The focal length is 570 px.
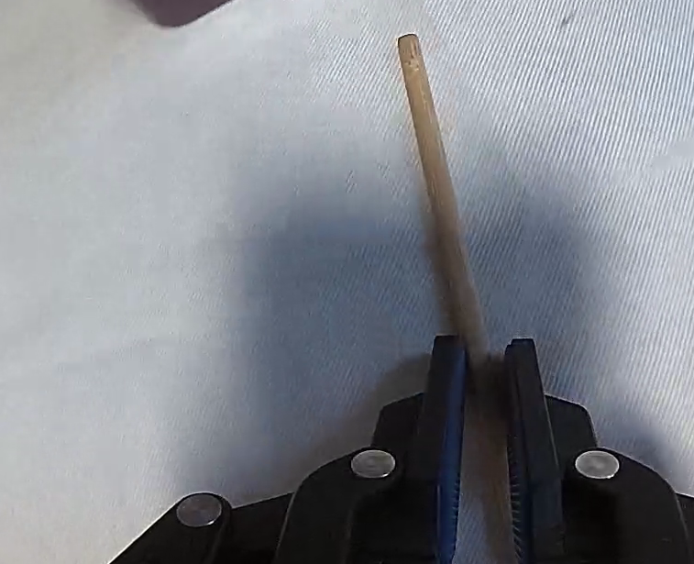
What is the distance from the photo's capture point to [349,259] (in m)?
0.138

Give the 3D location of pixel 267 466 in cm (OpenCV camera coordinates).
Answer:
(-2.2, 4.7, 13.8)

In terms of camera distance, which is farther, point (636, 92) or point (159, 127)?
point (159, 127)

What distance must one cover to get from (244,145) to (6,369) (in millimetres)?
115

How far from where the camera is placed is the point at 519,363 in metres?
0.107

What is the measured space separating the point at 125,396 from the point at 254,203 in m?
0.067

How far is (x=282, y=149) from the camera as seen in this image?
0.486 feet

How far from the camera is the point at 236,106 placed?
155 millimetres

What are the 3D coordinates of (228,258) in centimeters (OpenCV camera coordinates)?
(-3.2, -0.6, 14.8)

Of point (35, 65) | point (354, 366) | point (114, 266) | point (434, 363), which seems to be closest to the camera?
point (434, 363)

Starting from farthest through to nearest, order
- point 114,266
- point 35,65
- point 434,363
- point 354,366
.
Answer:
point 35,65, point 114,266, point 354,366, point 434,363

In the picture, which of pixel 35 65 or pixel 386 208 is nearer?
pixel 386 208

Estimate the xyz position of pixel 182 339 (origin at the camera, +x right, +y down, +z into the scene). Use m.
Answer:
(-0.045, 0.016, 0.149)

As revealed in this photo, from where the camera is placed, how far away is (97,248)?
162 mm

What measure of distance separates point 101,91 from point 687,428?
0.652 ft

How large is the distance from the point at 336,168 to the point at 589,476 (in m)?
0.098

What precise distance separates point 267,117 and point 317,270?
0.046m

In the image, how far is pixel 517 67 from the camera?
5.24 inches

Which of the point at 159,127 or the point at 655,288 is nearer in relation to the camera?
the point at 655,288

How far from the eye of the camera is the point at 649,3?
12.5cm

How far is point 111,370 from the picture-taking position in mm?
155

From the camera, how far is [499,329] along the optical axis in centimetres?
12.6

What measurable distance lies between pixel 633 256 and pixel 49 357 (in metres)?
0.171
